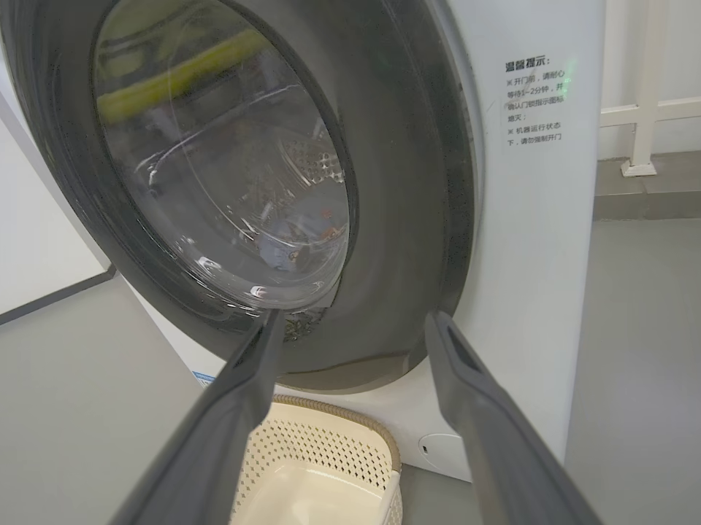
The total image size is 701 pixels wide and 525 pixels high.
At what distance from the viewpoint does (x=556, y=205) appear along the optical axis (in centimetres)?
22.2

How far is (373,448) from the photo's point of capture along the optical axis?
448 mm

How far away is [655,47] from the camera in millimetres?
771

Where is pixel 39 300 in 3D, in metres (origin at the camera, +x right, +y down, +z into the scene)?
(-1.353, 0.164, 1.476)

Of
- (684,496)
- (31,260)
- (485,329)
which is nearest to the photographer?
(485,329)

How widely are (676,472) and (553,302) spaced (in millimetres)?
375

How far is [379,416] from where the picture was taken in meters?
0.445

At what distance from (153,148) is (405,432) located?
448 millimetres

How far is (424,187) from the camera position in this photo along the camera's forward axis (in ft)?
0.655

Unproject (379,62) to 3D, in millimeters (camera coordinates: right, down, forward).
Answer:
(14, -98, 174)

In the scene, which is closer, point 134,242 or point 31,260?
point 134,242

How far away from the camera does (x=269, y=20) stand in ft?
0.662

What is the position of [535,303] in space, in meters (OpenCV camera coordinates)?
(0.138, 0.031, 0.266)

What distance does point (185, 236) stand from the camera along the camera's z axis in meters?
0.435

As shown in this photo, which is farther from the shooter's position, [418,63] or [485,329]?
[485,329]

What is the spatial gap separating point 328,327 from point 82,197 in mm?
329

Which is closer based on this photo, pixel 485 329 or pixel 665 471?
pixel 485 329

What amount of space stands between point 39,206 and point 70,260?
25.4 cm

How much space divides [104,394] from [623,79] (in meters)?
1.498

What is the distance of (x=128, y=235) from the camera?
0.425 meters

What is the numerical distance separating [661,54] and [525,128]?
90.7cm

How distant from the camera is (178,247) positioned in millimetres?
433

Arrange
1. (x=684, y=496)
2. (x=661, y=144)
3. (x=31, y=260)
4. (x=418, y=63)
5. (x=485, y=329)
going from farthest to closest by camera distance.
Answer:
(x=31, y=260) > (x=661, y=144) > (x=684, y=496) > (x=485, y=329) > (x=418, y=63)
